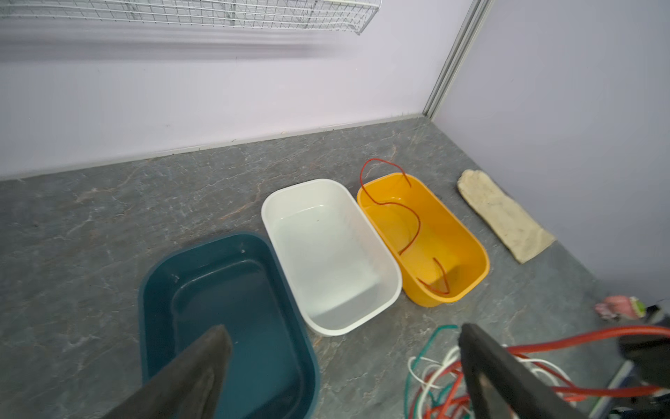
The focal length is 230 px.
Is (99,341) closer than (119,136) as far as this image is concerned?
Yes

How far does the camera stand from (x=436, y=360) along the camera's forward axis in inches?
14.15

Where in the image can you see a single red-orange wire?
(419, 223)

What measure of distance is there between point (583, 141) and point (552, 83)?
0.147 meters

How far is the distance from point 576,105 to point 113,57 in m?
0.926

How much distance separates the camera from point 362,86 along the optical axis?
0.667m

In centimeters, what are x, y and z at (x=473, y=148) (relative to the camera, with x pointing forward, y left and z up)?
(76.6, -43.4, 17.5)

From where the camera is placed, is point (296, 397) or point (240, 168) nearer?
point (296, 397)

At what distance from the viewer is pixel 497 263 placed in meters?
0.492

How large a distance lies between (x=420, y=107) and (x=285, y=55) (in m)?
0.519

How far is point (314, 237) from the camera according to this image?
1.468 ft

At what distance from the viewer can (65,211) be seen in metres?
0.394

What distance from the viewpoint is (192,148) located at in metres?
0.537

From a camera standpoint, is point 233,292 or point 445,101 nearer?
point 233,292

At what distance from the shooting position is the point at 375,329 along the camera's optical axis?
0.371 metres

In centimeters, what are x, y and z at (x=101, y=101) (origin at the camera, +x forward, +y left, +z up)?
(42.4, 42.9, 17.6)

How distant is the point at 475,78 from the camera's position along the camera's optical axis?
707 mm

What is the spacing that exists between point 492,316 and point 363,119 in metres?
0.594
